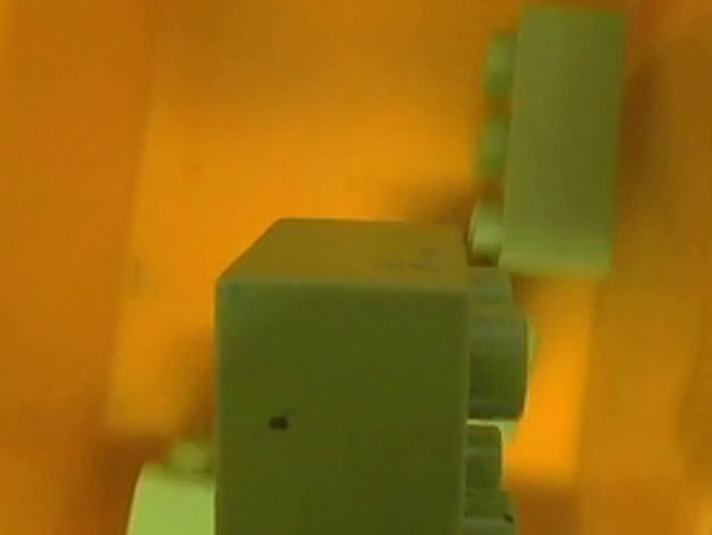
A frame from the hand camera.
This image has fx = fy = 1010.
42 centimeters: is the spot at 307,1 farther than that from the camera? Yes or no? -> No.
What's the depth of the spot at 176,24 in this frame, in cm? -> 21.2
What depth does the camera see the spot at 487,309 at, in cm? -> 8.5
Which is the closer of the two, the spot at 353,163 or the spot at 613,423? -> spot at 613,423
